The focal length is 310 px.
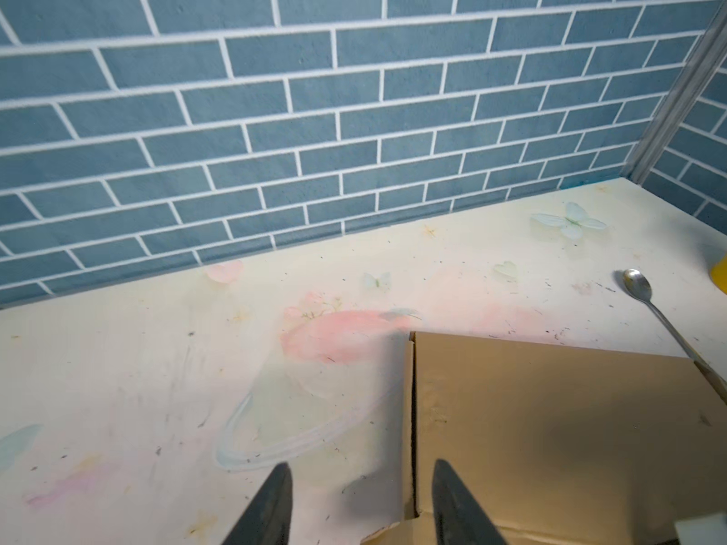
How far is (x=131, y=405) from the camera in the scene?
320mm

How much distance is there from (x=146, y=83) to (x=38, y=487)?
39.9 centimetres

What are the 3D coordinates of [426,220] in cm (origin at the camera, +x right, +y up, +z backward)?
(11.2, 8.4, -55.4)

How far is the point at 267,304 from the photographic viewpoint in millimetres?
420

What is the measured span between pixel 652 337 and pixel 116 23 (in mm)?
682

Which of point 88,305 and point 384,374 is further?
point 88,305

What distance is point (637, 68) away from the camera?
551 mm

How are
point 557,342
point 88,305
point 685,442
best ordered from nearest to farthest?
point 685,442
point 557,342
point 88,305

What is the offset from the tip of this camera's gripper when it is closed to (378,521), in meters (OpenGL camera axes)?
(0.015, -0.140, -0.155)

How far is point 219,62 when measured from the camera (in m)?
0.37

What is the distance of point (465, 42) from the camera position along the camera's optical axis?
17.18 inches

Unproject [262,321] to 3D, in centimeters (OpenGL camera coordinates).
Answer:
(-13.3, -6.2, -39.8)

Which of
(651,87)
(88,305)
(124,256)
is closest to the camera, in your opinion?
(88,305)

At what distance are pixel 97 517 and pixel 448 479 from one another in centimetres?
34.3

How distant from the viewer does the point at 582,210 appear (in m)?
0.57

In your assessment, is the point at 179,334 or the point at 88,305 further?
the point at 88,305

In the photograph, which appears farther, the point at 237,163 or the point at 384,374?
the point at 237,163

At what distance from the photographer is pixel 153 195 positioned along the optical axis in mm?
429

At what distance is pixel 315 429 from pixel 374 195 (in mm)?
368

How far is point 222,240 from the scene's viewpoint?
1.645 ft

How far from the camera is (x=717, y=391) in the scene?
11.19 inches

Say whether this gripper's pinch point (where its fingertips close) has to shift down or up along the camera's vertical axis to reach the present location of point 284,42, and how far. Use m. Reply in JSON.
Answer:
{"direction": "up", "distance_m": 0.306}

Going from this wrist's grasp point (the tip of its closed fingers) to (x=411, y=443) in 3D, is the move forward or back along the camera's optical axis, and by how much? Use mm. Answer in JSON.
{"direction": "forward", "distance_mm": 155}

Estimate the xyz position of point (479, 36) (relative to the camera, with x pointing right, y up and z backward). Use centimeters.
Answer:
(15.5, 29.3, -43.7)

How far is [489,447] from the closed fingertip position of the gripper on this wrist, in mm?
187

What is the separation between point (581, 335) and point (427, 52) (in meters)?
0.40

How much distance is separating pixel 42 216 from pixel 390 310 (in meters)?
0.47
